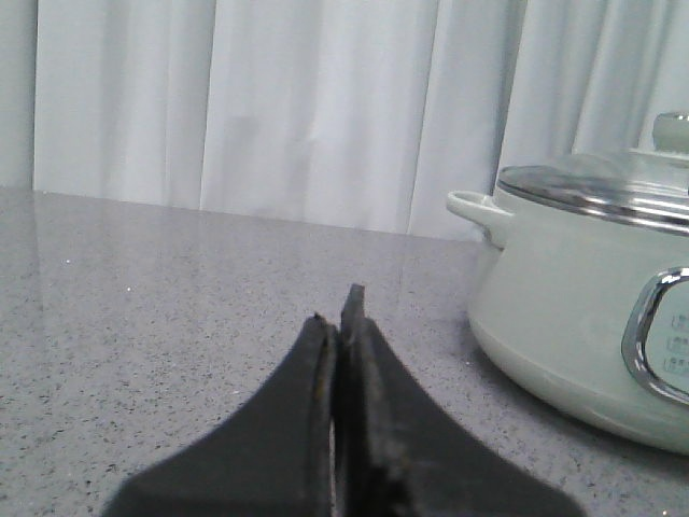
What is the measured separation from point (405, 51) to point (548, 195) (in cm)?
46.7

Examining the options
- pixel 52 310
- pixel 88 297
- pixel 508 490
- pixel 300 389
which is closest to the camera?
pixel 508 490

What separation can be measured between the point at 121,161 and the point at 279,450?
79.7 cm

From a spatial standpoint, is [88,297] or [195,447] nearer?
[195,447]

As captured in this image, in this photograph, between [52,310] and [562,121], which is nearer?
[52,310]

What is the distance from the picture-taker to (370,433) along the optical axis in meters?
0.076

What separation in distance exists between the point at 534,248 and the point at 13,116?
75.8 centimetres

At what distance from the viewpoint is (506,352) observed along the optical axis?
0.346m

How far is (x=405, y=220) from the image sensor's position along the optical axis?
0.792 meters

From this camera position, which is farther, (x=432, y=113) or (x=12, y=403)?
(x=432, y=113)

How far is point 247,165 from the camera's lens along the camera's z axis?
77.8cm

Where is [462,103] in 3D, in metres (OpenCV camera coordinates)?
(0.164, -0.183, 0.742)

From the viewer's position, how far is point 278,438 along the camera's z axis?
0.069m

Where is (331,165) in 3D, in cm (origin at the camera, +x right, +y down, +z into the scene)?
(-2.1, -10.2, 77.7)

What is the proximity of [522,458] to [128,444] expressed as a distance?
211mm

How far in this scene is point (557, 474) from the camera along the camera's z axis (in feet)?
0.934

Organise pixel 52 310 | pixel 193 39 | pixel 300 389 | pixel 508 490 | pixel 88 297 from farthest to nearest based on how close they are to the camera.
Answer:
pixel 193 39 → pixel 88 297 → pixel 52 310 → pixel 300 389 → pixel 508 490

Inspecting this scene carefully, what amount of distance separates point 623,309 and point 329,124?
0.542 metres

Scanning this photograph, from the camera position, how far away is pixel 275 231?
0.733m

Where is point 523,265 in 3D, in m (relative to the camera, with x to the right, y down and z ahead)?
(0.113, 0.020, 0.336)

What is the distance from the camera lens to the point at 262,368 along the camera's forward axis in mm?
359

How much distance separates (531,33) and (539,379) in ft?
1.771

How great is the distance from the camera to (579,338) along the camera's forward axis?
0.306m
